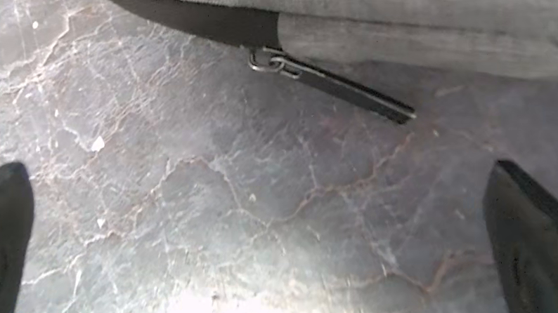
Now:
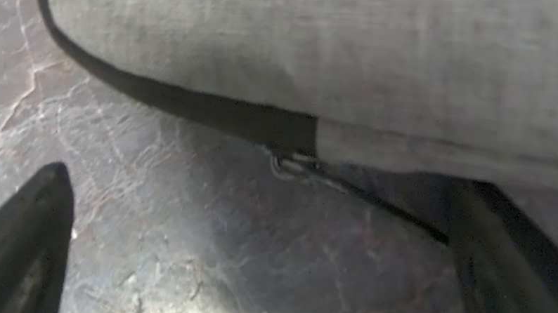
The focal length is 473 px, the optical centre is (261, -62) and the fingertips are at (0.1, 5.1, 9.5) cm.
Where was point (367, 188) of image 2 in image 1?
[324, 71]
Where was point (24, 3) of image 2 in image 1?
out of view
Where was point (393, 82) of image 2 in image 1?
out of view
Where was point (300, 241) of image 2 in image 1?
[280, 134]
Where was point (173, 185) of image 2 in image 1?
[179, 98]
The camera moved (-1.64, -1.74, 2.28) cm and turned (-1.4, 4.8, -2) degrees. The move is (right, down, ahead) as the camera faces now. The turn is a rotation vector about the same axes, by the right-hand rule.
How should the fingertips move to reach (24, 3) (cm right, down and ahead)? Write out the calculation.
In image 1: out of view, so can't triangulate
Estimated depth ≈ 14.3 cm
Right of the camera ≈ -7.2 cm
Down from the camera ≈ 1.8 cm
Offset = (right, down, depth) − fingertips = (-7.2, 1.8, 14.3) − (0.1, 5.1, 9.5) = (-7.3, -3.3, 4.8) cm
Would the fingertips close on that exact spot? no
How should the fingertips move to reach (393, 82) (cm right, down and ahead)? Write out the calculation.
In image 1: out of view, so can't triangulate
Estimated depth ≈ 8.1 cm
Right of the camera ≈ 2.2 cm
Down from the camera ≈ 2.3 cm
Offset = (right, down, depth) − fingertips = (2.2, 2.3, 8.1) − (0.1, 5.1, 9.5) = (2.1, -2.8, -1.4) cm
Would the fingertips close on that exact spot? no
